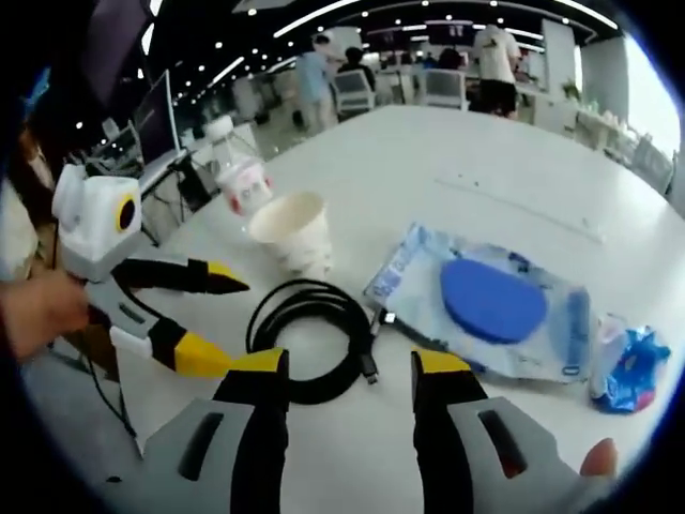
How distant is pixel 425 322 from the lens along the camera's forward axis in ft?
0.54

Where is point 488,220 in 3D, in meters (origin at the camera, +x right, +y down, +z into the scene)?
(0.176, -0.041, 0.242)

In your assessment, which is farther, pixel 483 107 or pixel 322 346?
pixel 483 107

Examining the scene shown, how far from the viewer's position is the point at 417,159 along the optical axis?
1.278 feet

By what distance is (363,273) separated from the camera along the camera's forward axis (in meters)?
0.23

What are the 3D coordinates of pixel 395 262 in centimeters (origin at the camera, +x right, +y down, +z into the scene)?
(4.4, 0.9, 20.4)

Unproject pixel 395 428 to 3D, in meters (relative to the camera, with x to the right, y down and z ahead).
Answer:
(0.033, 0.123, 0.121)

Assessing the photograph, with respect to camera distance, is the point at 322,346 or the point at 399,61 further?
the point at 399,61

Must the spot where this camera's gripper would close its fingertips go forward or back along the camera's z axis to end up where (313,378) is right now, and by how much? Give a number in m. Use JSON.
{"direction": "forward", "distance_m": 0.032}

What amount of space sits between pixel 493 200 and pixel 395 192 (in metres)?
0.15

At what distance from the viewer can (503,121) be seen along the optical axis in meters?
0.54

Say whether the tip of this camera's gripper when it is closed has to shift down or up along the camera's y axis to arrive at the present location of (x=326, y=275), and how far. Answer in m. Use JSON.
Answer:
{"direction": "up", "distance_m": 0.032}

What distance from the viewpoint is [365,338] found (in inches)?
6.39

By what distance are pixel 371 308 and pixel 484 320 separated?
98 mm

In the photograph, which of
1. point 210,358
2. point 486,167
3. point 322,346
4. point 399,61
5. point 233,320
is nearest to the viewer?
point 210,358

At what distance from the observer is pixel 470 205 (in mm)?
268

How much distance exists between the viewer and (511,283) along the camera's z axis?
0.17m

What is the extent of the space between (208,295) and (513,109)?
266.6cm

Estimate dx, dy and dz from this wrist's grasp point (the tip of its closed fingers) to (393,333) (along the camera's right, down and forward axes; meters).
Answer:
(0.026, 0.011, 0.048)

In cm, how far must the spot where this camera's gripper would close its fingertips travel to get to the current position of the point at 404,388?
5.5

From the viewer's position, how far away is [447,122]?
550 millimetres

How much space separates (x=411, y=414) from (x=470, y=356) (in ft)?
0.19

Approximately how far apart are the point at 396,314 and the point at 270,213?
14.8 centimetres

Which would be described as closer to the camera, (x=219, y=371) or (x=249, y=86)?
(x=219, y=371)

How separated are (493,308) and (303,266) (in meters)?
0.17

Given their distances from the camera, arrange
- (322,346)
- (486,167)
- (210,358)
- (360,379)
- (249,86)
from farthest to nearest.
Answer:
(249,86) → (486,167) → (322,346) → (360,379) → (210,358)

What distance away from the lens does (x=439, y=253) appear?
21.1cm
